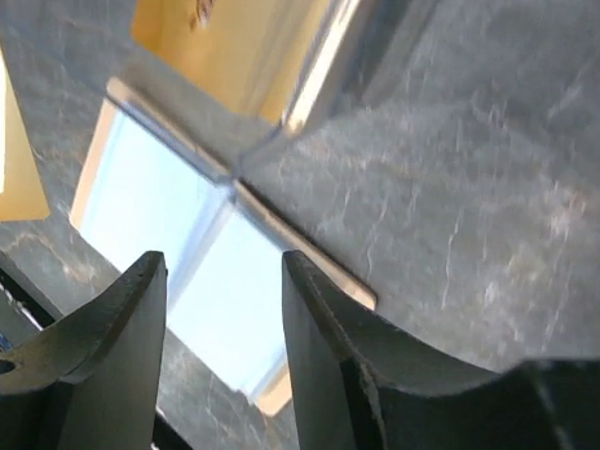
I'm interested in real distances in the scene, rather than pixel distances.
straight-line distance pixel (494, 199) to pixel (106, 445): 15.4 centimetres
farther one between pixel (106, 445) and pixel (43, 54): pixel (43, 54)
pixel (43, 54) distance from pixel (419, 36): 20.1 centimetres
